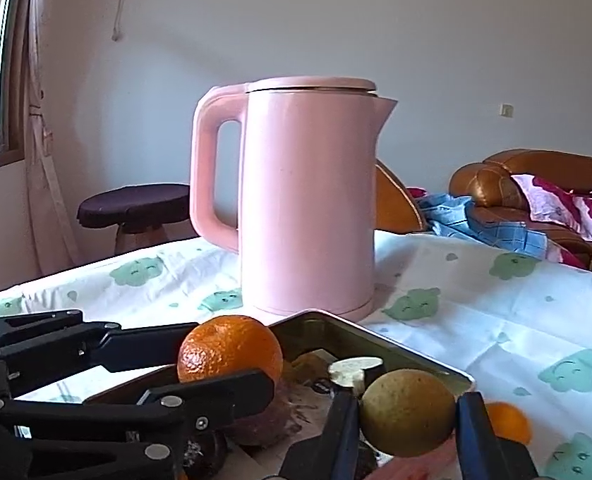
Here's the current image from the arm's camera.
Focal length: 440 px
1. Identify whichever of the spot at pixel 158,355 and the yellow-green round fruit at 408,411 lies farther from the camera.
the spot at pixel 158,355
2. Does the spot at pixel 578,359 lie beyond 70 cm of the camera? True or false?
false
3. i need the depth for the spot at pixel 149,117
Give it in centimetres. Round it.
232 cm
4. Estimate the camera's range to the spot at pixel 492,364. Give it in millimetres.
322 mm
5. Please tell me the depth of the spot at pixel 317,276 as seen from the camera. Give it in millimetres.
393 mm
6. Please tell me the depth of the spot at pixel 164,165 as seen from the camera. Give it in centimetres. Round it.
240 cm
